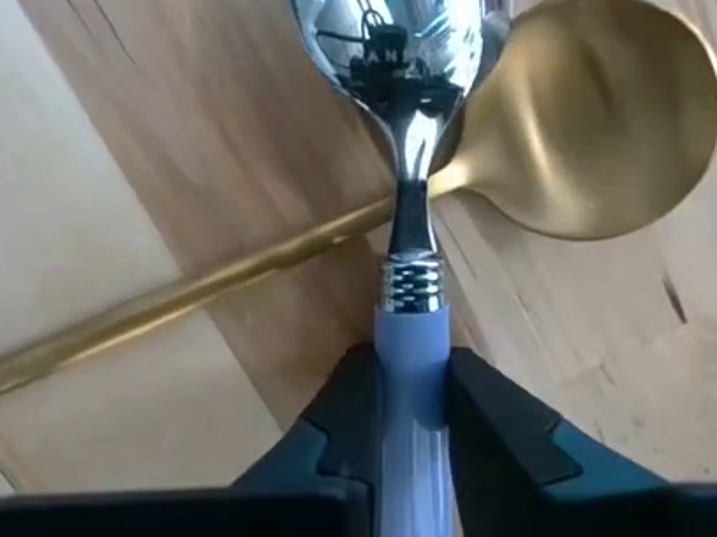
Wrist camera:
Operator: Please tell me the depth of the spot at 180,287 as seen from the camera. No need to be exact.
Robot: Roughly 0.10 m.
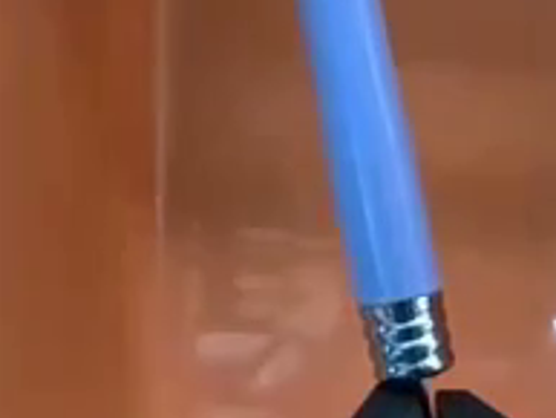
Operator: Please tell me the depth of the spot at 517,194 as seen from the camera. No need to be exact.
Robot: Roughly 0.16 m.
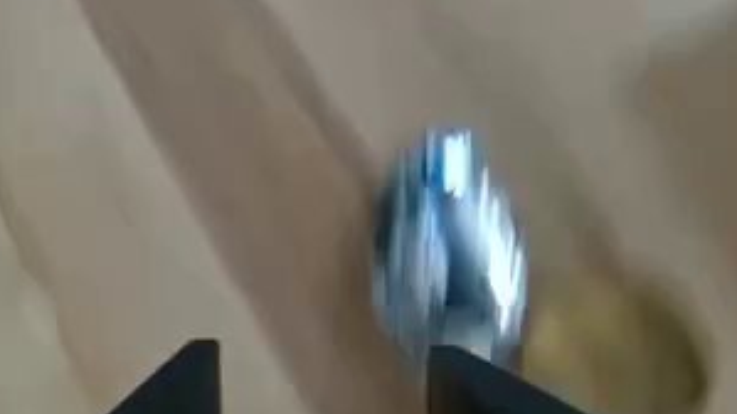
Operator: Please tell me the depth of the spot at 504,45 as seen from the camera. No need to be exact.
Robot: Roughly 0.18 m.
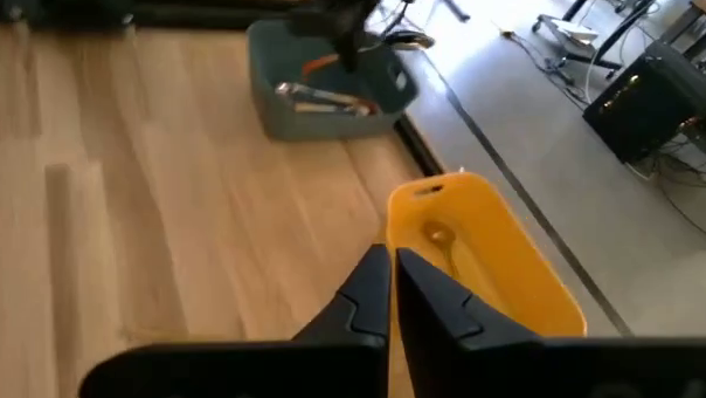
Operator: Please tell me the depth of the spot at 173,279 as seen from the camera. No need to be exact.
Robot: Roughly 0.34 m.
